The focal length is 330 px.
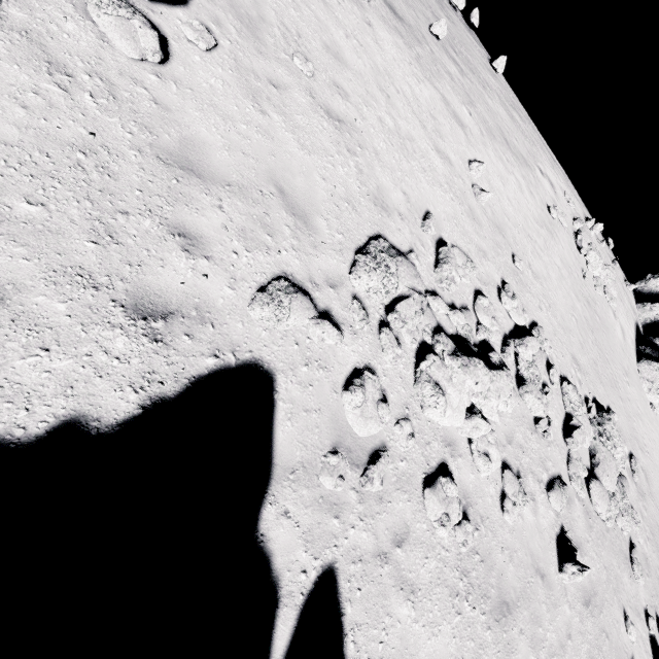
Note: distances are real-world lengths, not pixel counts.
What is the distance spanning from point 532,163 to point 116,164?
60.6 ft

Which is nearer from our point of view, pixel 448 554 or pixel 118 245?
pixel 118 245

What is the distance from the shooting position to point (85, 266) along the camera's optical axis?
3.45 m

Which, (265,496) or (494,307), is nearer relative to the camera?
(265,496)

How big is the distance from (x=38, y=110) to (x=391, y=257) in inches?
212

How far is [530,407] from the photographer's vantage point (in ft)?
28.7

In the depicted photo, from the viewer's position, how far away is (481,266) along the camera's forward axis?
957 centimetres

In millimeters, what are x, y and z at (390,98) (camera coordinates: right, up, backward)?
(1724, 6506, -9273)

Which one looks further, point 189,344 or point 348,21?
point 348,21

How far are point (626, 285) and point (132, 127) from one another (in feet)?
91.3

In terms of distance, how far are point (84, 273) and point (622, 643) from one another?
14.7 meters

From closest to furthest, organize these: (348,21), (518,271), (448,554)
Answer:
(448,554)
(348,21)
(518,271)

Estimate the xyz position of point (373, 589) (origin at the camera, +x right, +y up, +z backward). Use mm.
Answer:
(598, -3551, -4500)

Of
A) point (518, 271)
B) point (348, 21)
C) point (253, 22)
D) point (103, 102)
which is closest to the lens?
point (103, 102)

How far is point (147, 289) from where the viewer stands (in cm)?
377

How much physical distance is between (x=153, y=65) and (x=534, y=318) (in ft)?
38.2

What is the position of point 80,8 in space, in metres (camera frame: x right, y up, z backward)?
(-3.26, 4.20, -4.32)

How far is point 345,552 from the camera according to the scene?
439 cm

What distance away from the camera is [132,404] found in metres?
3.36

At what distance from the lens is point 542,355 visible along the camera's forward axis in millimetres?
9641

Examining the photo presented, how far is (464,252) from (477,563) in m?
7.23

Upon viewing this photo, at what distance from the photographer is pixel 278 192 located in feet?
18.1

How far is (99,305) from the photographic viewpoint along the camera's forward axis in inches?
135
